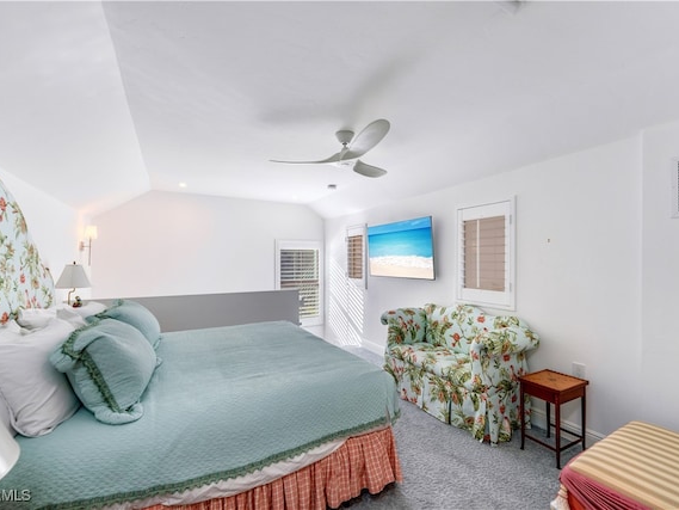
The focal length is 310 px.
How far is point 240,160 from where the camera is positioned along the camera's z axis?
11.7 feet

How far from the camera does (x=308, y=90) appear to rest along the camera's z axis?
212 centimetres

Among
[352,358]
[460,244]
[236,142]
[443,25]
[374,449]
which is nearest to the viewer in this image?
[443,25]

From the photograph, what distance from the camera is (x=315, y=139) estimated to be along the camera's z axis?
293 centimetres

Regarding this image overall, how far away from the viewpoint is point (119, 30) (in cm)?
153

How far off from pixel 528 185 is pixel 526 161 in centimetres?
22

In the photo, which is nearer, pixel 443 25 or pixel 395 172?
pixel 443 25

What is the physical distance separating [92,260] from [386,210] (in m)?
4.31

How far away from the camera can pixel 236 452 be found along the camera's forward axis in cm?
150

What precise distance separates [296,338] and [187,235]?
126 inches

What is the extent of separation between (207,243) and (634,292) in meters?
5.23

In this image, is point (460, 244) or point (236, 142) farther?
point (460, 244)

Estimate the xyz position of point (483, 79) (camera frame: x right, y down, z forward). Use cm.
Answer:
(91, -111, 202)

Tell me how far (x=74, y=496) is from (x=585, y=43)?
10.2 ft

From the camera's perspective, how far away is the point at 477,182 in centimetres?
354

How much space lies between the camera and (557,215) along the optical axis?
282 cm

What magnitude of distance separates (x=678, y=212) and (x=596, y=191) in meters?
0.54

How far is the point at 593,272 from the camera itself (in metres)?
2.58

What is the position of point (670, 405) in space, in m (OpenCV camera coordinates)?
(2.16, 0.99, 2.14)

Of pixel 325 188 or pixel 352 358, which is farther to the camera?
pixel 325 188

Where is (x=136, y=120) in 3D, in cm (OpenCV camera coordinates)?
(-165, -109, 250)

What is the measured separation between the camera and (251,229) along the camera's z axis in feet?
18.4

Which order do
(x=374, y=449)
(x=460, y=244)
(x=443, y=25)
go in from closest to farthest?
(x=443, y=25), (x=374, y=449), (x=460, y=244)
